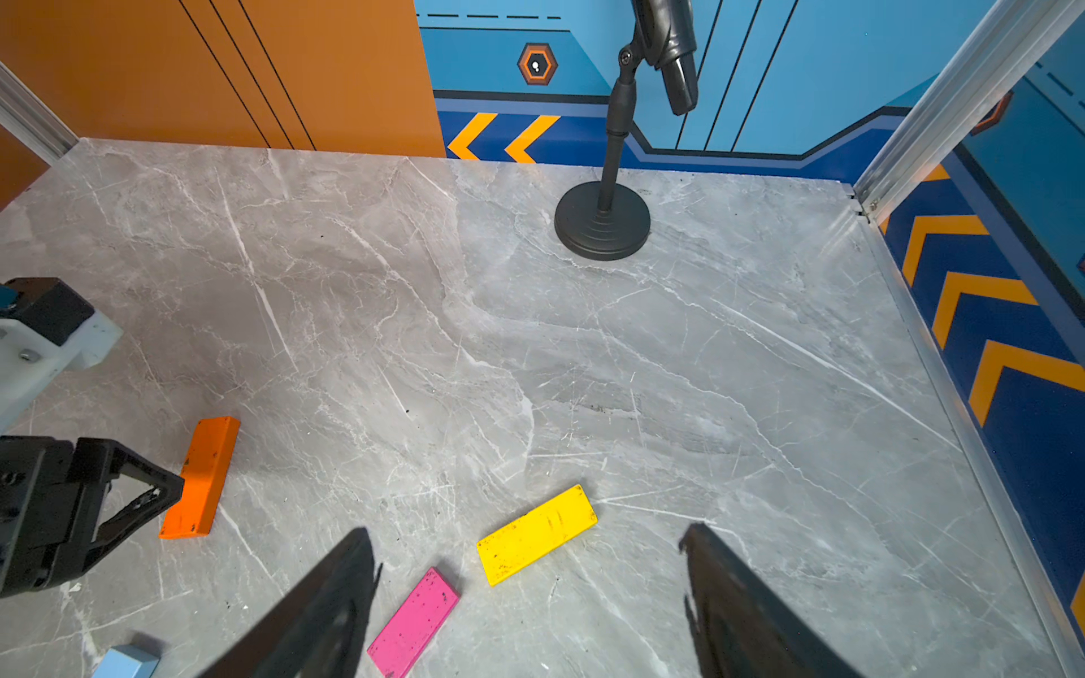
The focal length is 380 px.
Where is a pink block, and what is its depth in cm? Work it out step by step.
Location: (397, 648)
Endpoints: (396, 612), (430, 639)
Size in the image = sqrt((430 - 396)**2 + (639 - 612)**2) = 43 px
Real size ~ 2.9 cm
Distance = focal length * real size / size in the image = 380 * 2.9 / 43 = 25.6 cm
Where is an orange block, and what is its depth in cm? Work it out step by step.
Location: (190, 516)
Endpoints: (180, 473), (223, 485)
Size in the image = sqrt((223 - 180)**2 + (485 - 473)**2) = 45 px
Real size ~ 3.6 cm
Distance = focal length * real size / size in the image = 380 * 3.6 / 45 = 30.4 cm
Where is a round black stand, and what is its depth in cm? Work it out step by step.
Location: (604, 236)
Endpoints: (555, 220), (650, 220)
Size in the image = 650 - 555 = 95 px
Real size ~ 11.3 cm
Distance = focal length * real size / size in the image = 380 * 11.3 / 95 = 45.2 cm
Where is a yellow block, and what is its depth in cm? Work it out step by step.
Location: (537, 533)
Endpoints: (483, 565), (589, 502)
Size in the image = sqrt((589 - 483)**2 + (565 - 502)**2) = 123 px
Real size ~ 9.0 cm
Distance = focal length * real size / size in the image = 380 * 9.0 / 123 = 27.8 cm
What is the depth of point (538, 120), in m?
0.507
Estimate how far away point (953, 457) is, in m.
0.322
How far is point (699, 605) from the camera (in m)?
0.088
